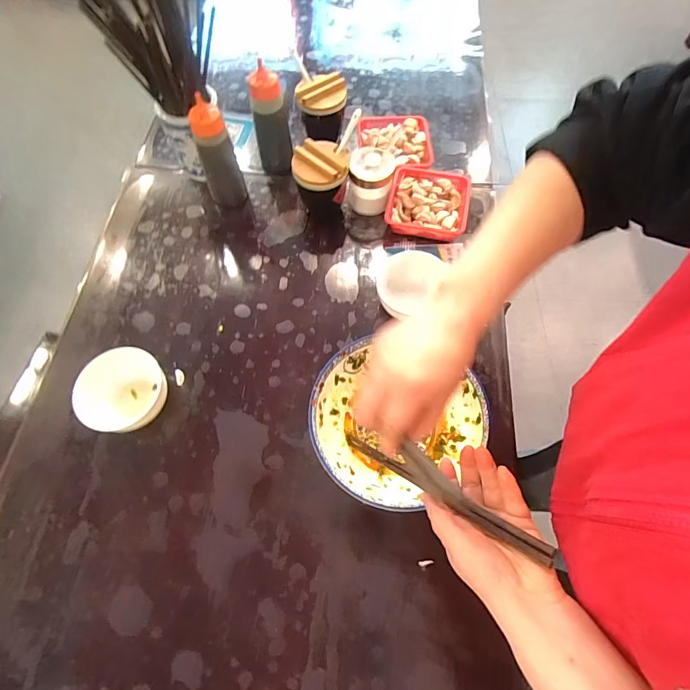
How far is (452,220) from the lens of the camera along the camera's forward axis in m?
0.652

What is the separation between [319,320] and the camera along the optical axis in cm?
61.2

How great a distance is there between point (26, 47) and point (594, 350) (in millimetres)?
2628

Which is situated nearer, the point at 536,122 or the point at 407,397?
the point at 407,397

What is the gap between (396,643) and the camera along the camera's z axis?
1.434 feet

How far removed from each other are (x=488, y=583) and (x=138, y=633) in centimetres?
39.1

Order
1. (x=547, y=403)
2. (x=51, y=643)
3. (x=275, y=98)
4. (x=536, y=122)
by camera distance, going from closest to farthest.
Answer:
1. (x=51, y=643)
2. (x=275, y=98)
3. (x=547, y=403)
4. (x=536, y=122)

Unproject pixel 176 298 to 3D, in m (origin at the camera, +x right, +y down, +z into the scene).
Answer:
(-0.267, -0.073, 0.622)

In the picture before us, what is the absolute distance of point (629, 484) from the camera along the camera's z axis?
223 millimetres

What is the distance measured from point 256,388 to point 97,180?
7.089ft

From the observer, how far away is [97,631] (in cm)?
43.6

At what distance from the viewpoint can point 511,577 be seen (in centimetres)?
29.7

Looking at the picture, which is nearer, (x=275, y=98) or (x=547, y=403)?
(x=275, y=98)

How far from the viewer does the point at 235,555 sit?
475 mm

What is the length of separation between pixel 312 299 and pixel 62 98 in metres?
2.085

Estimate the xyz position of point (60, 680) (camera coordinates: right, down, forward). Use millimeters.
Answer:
(-306, 360, 422)

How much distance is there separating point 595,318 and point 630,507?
130.3 cm

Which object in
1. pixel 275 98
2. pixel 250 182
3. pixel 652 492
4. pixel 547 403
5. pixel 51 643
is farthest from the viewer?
pixel 547 403

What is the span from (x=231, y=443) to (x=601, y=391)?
43.7 cm

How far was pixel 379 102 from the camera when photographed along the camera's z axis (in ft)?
2.611

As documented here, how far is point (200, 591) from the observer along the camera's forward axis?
458 mm

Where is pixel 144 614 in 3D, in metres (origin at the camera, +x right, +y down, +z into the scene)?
(-0.227, 0.306, 0.444)

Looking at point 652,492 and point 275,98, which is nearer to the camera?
point 652,492
